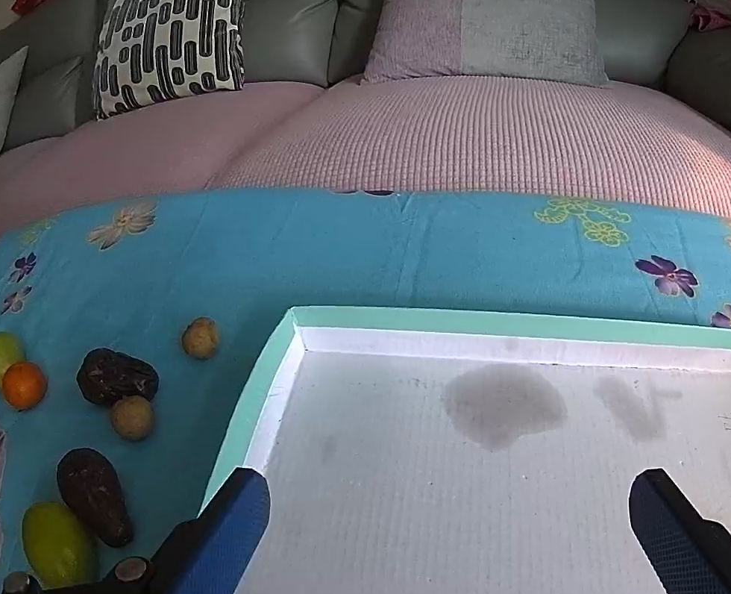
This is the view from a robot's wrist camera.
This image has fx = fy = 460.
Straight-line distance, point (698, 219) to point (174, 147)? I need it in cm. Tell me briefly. Just about 65.8 cm.
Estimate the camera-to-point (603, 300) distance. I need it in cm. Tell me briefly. The camera is 25.6 cm from point (603, 300).
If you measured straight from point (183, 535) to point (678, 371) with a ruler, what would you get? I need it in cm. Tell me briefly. Looks like 24.1 cm.
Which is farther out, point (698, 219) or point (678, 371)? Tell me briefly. That's point (698, 219).
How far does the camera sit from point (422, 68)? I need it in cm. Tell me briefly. About 66.9 cm.
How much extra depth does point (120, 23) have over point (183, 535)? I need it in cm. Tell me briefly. 69.6 cm farther.
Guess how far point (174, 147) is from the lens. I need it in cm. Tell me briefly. About 61.0 cm.
